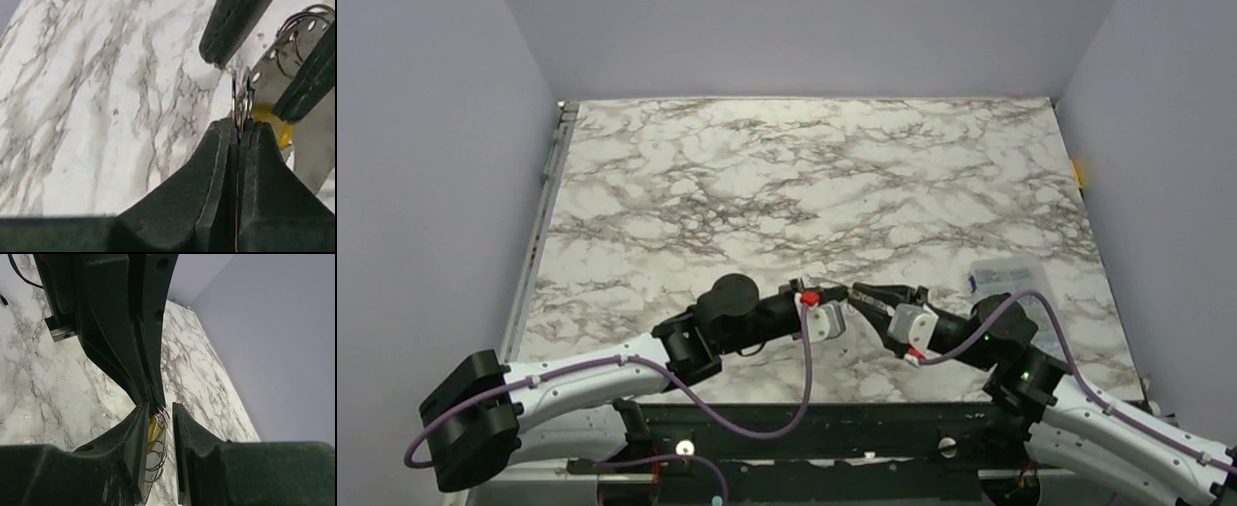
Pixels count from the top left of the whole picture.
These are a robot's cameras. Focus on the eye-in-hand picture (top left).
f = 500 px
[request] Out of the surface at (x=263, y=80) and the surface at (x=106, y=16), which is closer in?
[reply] The surface at (x=263, y=80) is closest.
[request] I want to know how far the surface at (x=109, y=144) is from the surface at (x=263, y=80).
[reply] About 35.7 cm.
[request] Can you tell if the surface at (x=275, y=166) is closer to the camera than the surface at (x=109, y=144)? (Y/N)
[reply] Y
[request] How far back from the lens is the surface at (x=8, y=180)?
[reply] The surface at (x=8, y=180) sits about 56.9 cm away.
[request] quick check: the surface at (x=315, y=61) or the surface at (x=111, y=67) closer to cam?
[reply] The surface at (x=315, y=61) is closer.
